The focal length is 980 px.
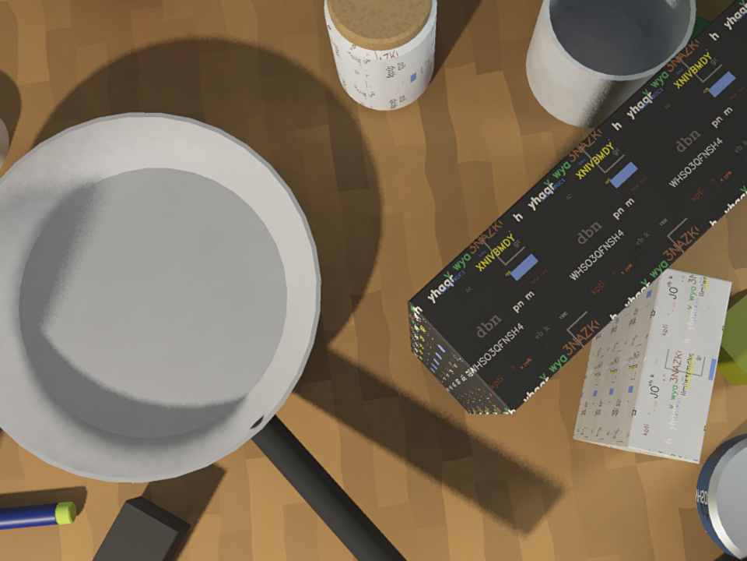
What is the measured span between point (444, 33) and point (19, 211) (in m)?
0.318

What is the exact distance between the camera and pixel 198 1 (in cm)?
70.3

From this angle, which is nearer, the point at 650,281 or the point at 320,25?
the point at 650,281

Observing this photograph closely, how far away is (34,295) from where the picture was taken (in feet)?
2.214

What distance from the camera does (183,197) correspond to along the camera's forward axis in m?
0.680

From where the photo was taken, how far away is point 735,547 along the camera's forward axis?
0.603 m

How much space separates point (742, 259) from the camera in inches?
26.04

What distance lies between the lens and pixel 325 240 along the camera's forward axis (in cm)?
67.5

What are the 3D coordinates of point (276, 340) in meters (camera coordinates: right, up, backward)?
(-0.066, -0.040, -0.664)

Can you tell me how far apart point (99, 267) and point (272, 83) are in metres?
0.176

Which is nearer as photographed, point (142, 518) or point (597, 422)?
point (597, 422)

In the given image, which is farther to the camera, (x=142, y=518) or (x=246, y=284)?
(x=246, y=284)

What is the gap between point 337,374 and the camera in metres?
0.663

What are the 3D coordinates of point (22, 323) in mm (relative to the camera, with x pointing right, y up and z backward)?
(-241, -30, -673)

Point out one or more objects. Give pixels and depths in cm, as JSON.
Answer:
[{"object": "box", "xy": [592, 229], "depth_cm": 37.1}]

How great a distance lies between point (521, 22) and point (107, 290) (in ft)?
1.128

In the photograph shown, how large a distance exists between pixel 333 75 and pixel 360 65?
9.4 centimetres

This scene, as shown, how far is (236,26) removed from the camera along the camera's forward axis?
0.699 m
